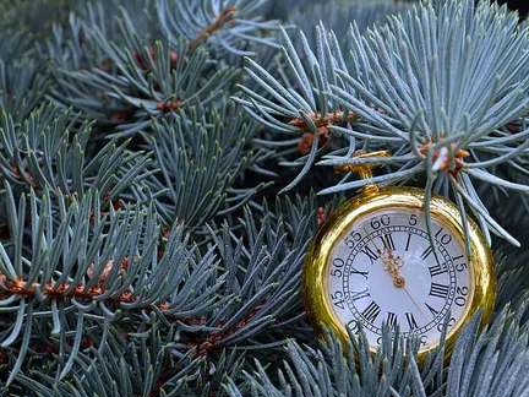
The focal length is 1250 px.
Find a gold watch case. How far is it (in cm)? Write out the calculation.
Position in the image: (369, 207)
Edges: (307, 254), (494, 261)
Size in pixels = sqrt((494 - 307)**2 + (261 - 254)**2) = 187 px
Real size ~ 4.3 cm
Depth = focal length * real size / size in pixels = 1250 * 4.3 / 187 = 28.7 cm
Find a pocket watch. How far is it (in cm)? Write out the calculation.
Position in the image: (398, 268)
Edges: (305, 264), (494, 273)
Size in pixels = sqrt((494 - 305)**2 + (273 - 264)**2) = 189 px
Real size ~ 4.3 cm
Depth = focal length * real size / size in pixels = 1250 * 4.3 / 189 = 28.4 cm
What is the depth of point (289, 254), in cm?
29.3
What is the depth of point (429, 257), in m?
0.288
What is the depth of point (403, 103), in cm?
26.8
